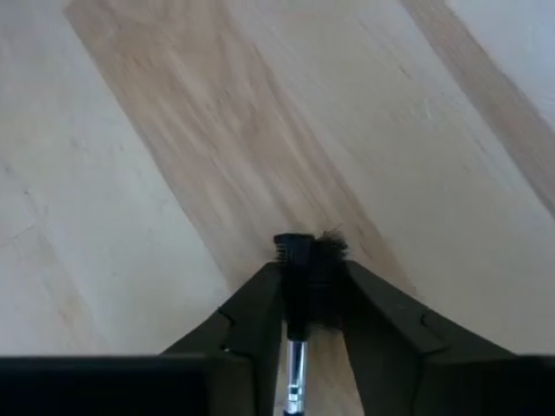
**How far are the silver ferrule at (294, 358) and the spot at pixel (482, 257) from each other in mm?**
61 mm

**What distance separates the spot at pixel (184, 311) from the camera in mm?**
115 mm

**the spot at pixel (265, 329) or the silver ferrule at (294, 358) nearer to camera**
the spot at pixel (265, 329)

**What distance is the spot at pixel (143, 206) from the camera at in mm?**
117 mm

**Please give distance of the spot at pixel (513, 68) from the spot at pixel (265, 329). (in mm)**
102 mm

